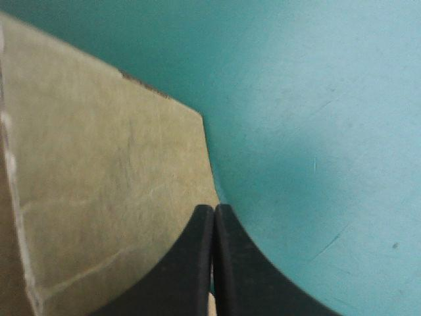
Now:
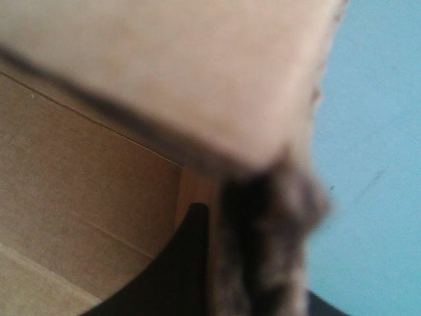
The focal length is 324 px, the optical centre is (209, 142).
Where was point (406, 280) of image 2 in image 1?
out of view
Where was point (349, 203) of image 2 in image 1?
[419, 269]
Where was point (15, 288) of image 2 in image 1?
out of view
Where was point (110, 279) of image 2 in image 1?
out of view
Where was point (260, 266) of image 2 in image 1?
on the gripper
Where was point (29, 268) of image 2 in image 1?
out of view
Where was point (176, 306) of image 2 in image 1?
on the gripper
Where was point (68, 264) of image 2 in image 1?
out of view
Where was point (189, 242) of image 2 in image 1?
on the gripper
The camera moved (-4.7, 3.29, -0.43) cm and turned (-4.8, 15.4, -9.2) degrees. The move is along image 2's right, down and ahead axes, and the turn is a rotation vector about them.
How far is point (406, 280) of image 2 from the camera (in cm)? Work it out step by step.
In image 1: out of view, so can't triangulate
Depth by eye ~ 25.8 cm
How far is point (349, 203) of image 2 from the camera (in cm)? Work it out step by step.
In image 1: (419, 269)
Lens distortion: small
With the camera's turn undone = (419, 269) rotated by (4.8, -15.4, 9.2) degrees = (291, 247)
Parallax in x = 291 - 349 = -58 px
Pixels from centre = 291 - 209 = 82 px
Depth = (focal length * move right - pixels from centre * move ahead) / parallax = (324 * (-4.7) - 82 * (-0.43)) / (-58) = (-1522.8 - (-35.26)) / (-58) = -1487.54 / (-58) = 25.6 cm
